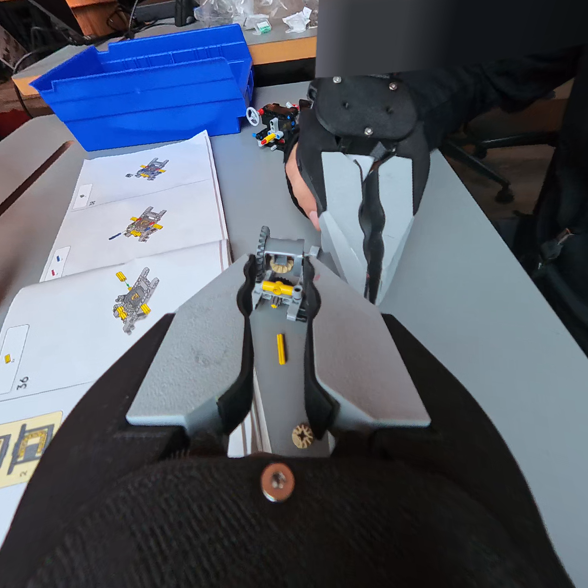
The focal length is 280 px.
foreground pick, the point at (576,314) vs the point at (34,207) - The point at (576,314)
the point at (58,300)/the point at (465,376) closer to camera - The point at (465,376)
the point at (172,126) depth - 17 inches
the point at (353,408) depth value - 3 inches
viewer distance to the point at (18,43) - 87 inches
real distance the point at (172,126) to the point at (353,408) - 20 inches
